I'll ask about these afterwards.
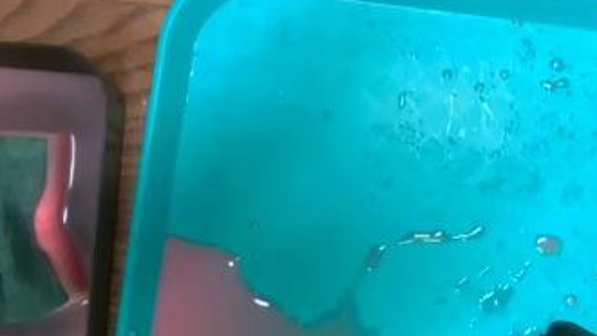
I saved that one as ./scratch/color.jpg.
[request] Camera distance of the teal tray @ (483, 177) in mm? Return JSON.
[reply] {"estimate_mm": 282}
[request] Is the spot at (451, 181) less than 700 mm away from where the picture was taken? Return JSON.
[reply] {"estimate": true}
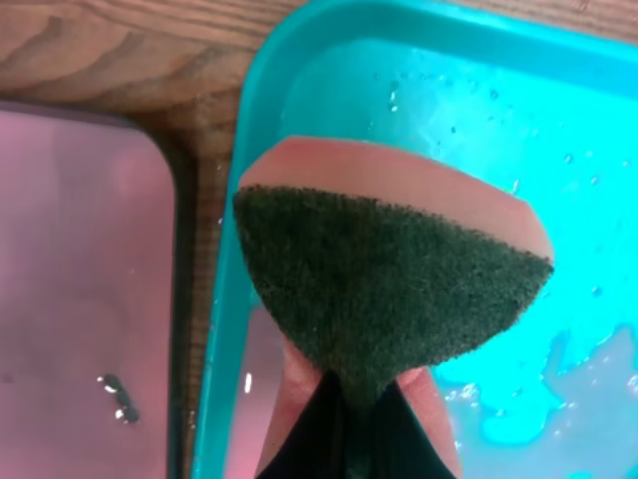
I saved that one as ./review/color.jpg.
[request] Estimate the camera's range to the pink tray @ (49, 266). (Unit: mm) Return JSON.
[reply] {"estimate_mm": 203}
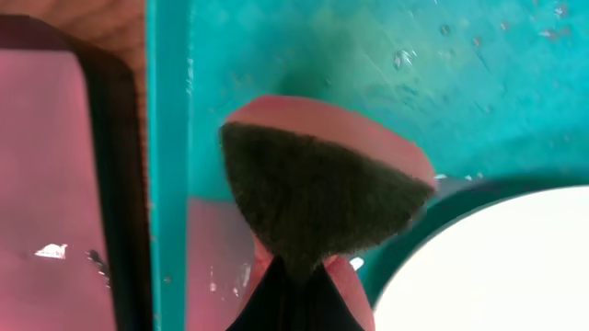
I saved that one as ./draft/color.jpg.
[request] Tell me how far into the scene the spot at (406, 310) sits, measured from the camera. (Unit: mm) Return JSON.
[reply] {"estimate_mm": 161}
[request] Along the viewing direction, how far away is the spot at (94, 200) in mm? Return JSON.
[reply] {"estimate_mm": 177}
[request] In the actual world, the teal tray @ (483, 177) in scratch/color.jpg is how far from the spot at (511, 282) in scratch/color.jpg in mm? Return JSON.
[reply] {"estimate_mm": 50}
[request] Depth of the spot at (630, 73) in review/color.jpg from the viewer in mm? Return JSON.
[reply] {"estimate_mm": 157}
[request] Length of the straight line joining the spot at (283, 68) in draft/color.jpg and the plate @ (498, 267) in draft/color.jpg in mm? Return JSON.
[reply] {"estimate_mm": 151}
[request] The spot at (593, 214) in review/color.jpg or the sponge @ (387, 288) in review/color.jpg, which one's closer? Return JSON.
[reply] {"estimate": "sponge @ (387, 288) in review/color.jpg"}
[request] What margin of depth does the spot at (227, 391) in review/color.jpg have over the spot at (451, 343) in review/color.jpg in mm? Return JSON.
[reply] {"estimate_mm": 126}
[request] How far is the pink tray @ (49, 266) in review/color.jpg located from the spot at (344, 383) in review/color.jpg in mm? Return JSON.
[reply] {"estimate_mm": 173}
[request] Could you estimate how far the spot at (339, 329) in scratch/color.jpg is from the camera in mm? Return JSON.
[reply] {"estimate_mm": 290}
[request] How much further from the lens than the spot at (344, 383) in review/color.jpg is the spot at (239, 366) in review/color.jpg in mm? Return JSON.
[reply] {"estimate_mm": 126}
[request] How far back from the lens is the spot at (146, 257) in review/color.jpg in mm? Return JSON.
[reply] {"estimate_mm": 198}
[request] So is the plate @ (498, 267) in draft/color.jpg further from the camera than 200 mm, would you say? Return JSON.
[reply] {"estimate": false}
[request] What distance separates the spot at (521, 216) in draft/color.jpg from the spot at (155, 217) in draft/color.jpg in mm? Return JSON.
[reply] {"estimate_mm": 187}
